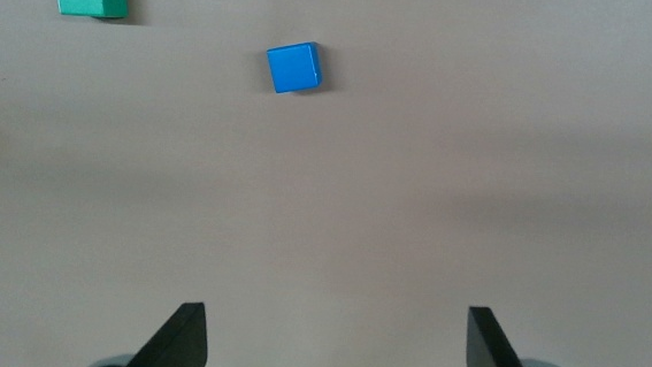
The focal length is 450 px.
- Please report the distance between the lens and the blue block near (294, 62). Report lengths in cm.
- Roughly 49.1 cm from the viewpoint.
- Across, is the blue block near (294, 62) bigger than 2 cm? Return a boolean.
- true
